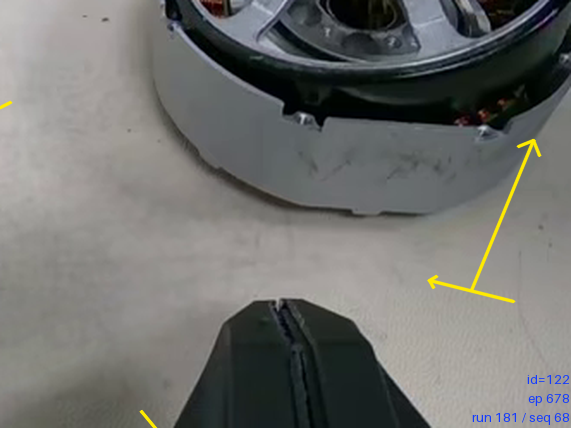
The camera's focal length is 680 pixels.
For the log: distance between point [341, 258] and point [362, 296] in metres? approx 0.009 meters
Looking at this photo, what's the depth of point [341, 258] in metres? Somewhere near 0.137 meters.
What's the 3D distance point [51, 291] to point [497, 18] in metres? I get 0.105 meters.
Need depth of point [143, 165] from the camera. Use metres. Roughly 0.145 meters.
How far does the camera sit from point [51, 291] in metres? That's 0.123 meters.
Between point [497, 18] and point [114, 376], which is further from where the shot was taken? Point [497, 18] is deeper.
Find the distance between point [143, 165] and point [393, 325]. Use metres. The distance is about 0.062 meters.
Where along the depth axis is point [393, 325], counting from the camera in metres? 0.128 meters.
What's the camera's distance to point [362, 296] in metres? The camera is 0.132 meters from point [362, 296].
